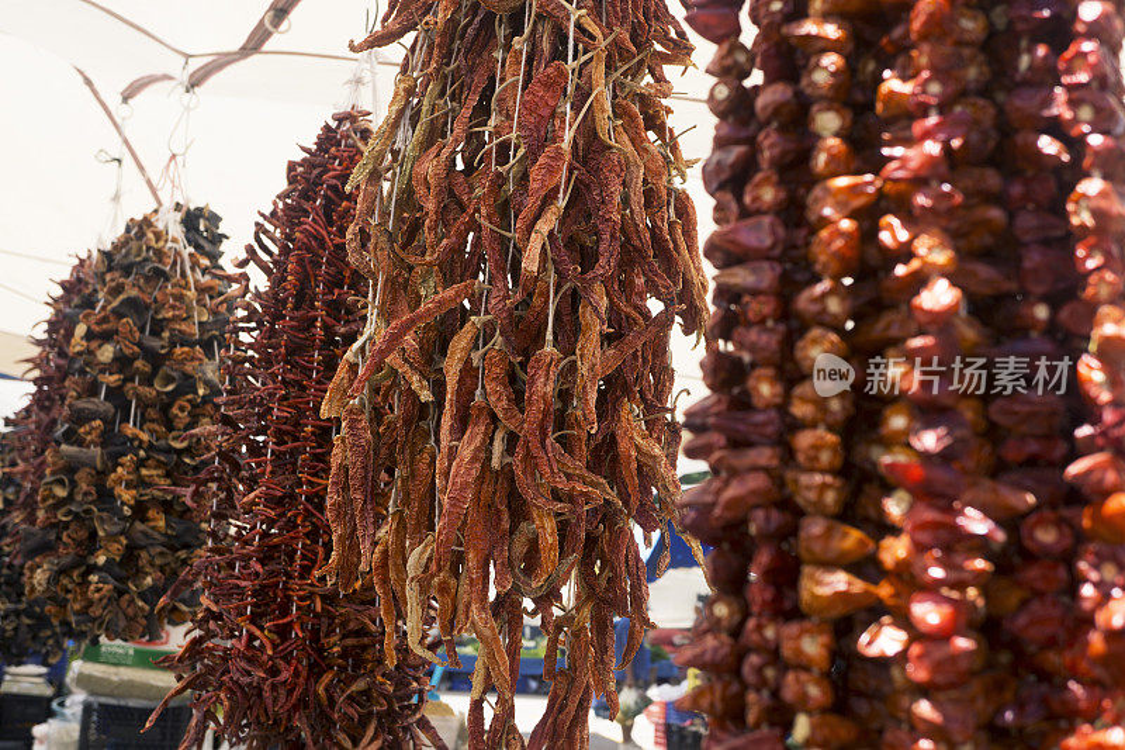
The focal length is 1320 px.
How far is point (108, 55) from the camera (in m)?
2.416
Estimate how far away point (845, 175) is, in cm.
114.1
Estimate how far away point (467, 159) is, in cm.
147.1
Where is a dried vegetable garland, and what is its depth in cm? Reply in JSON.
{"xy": [131, 432], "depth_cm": 213.4}
